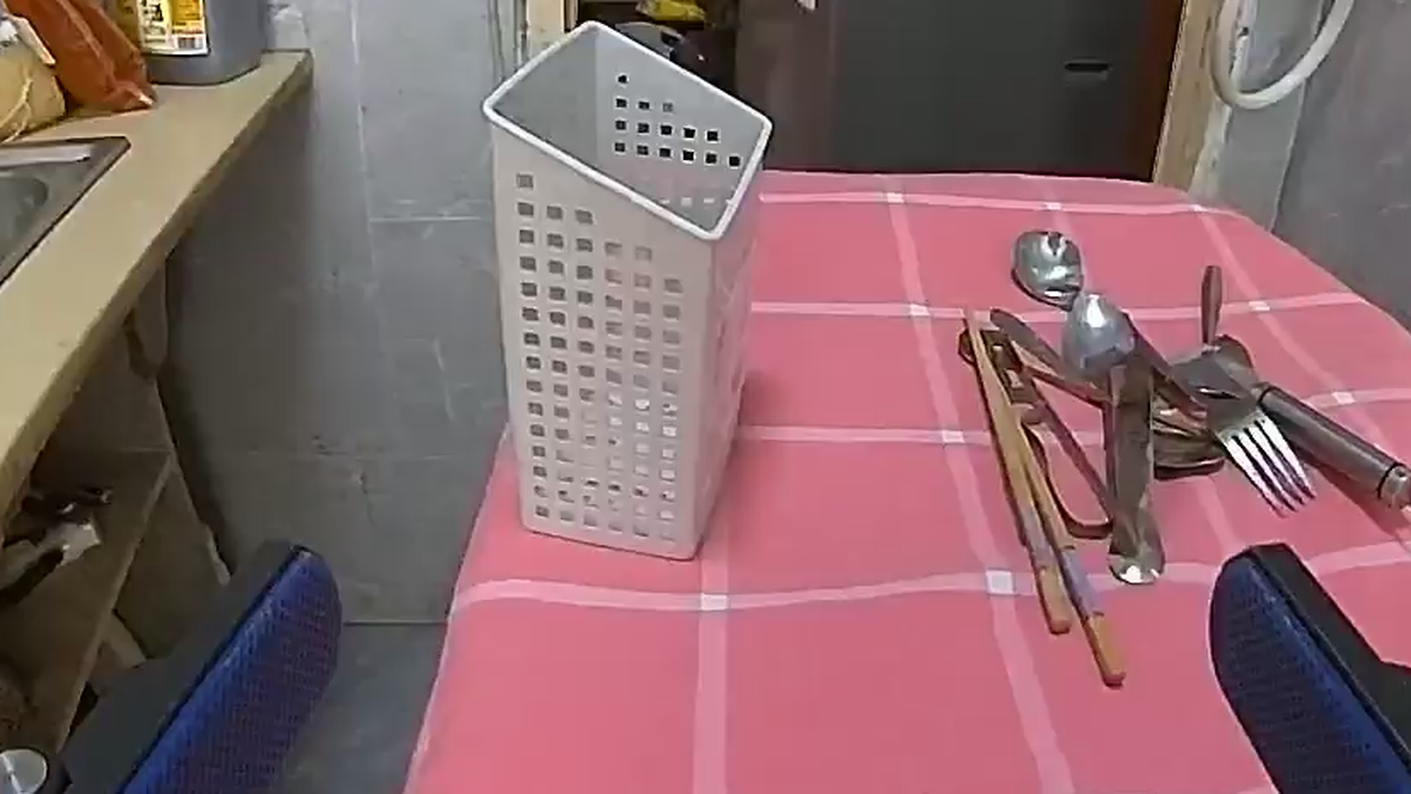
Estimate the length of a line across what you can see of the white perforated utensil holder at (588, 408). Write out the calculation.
Physical size ≈ 19.5 cm
Opposite edges: (581, 539), (635, 42)
Size in pixels = √((635 - 581)² + (539 - 42)²) = 500 px
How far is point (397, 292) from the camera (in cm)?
103.6
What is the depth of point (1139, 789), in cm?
27.8
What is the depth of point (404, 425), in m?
1.110
